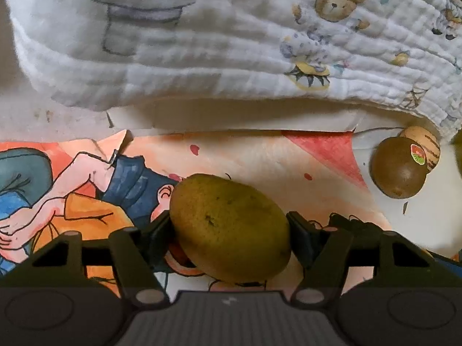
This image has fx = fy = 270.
Prompt: which is nearer, the cartoon poster at 25,190 or the big green-yellow fruit at 229,225
Tell me briefly.
Response: The big green-yellow fruit, I think.

Prompt: Is the breadth of the big green-yellow fruit at 229,225 smaller than 0.11 m?
Response: Yes.

